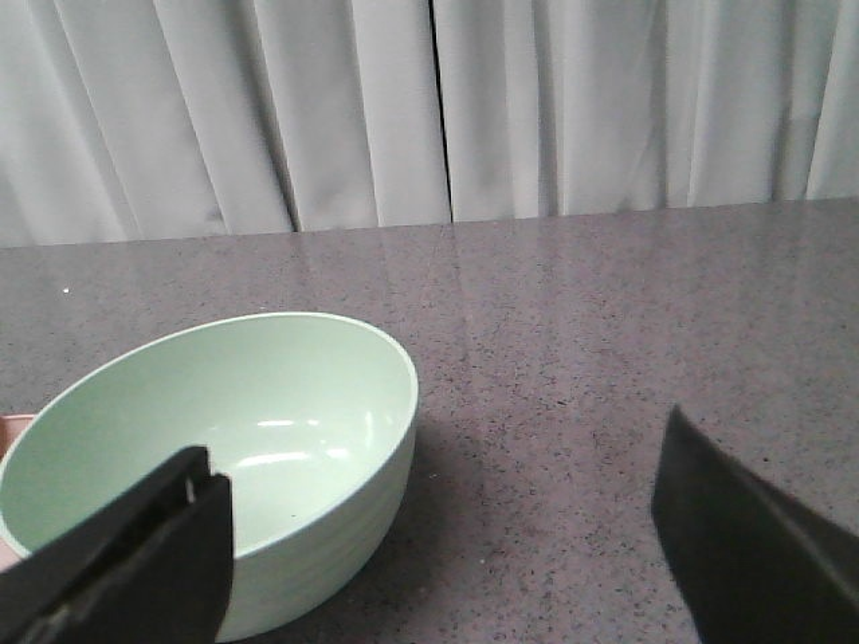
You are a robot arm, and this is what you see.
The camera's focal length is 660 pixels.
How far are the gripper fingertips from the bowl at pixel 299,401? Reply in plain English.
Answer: The bowl at pixel 299,401 sits 31.2 cm from the gripper's fingertips.
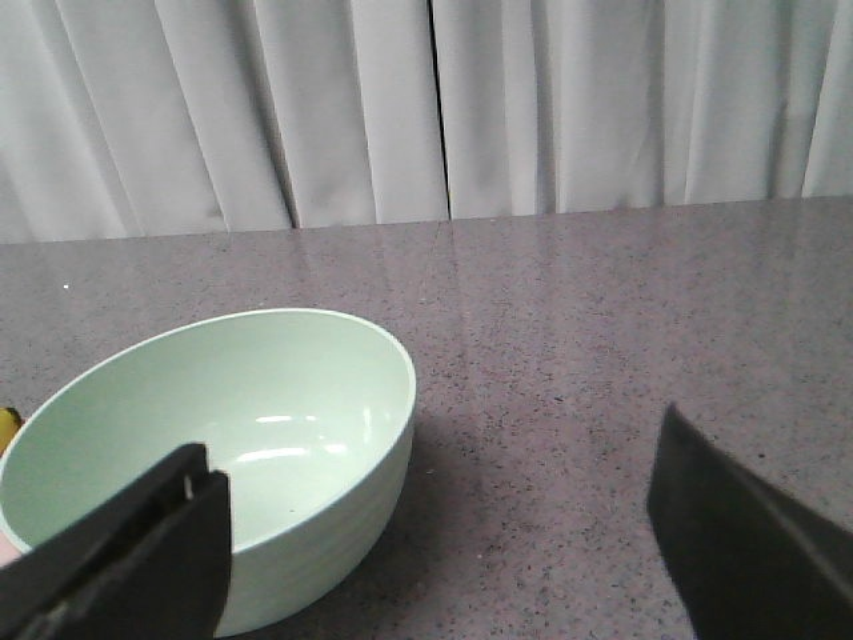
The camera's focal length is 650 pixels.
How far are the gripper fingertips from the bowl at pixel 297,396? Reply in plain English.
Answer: The bowl at pixel 297,396 sits 31.1 cm from the gripper's fingertips.
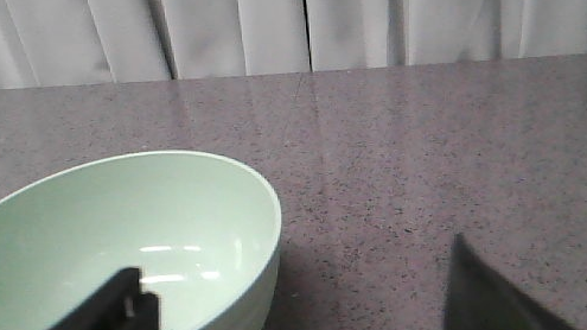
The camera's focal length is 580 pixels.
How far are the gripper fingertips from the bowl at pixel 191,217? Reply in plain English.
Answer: The bowl at pixel 191,217 sits 30.4 cm from the gripper's fingertips.
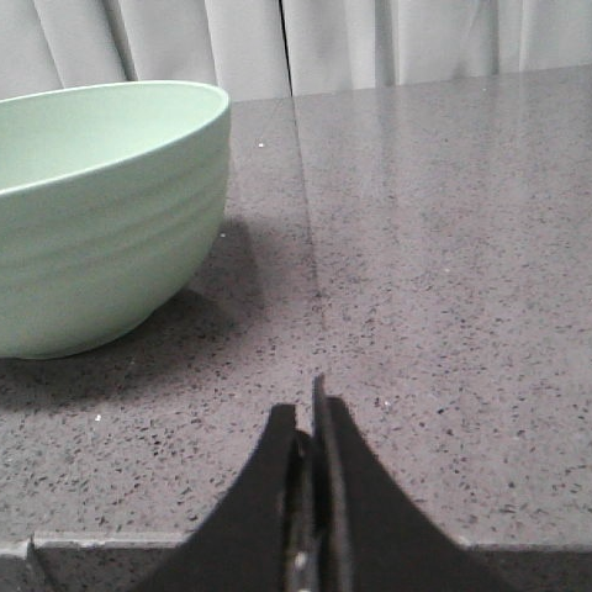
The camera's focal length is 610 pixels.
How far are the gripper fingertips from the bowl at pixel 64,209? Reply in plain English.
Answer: The bowl at pixel 64,209 sits 13.5 cm from the gripper's fingertips.
